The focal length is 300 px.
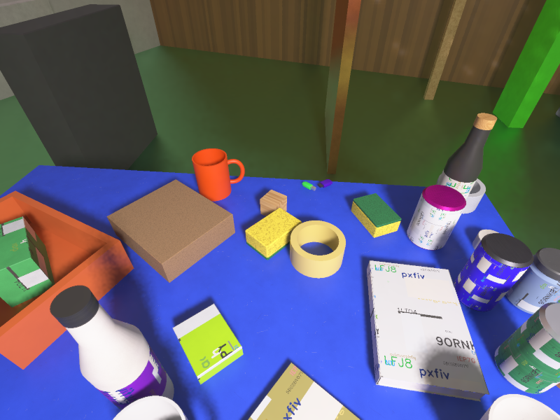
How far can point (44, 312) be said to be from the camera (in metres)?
0.428

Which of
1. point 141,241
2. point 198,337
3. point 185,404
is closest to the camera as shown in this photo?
point 185,404

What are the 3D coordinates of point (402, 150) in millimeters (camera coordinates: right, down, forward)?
(836, -403, 2055)

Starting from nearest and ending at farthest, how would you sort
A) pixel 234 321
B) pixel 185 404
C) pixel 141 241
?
pixel 185 404
pixel 234 321
pixel 141 241

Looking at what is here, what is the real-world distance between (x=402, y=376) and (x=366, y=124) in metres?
2.218

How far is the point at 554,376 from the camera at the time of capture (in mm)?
363

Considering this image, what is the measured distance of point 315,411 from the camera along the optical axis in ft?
1.238

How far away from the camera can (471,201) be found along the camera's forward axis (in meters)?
0.649

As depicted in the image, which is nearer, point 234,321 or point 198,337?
point 198,337

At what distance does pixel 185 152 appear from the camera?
80.32 inches

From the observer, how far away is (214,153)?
0.705 metres

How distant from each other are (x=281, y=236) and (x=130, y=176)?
463 millimetres

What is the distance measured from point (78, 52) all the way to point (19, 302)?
1387mm

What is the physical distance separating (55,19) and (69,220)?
136.2 centimetres

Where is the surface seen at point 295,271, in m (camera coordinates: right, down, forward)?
(0.029, 0.112, 0.554)

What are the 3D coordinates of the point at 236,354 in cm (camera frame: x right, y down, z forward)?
(-6.2, 20.4, 42.7)

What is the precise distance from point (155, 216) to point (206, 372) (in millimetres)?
310

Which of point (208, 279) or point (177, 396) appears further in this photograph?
point (208, 279)

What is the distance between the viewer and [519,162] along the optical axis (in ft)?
6.376

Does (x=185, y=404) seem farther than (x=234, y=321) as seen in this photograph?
No

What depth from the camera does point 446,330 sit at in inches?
17.37

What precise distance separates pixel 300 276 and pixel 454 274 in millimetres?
280

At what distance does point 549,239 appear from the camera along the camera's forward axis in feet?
4.722
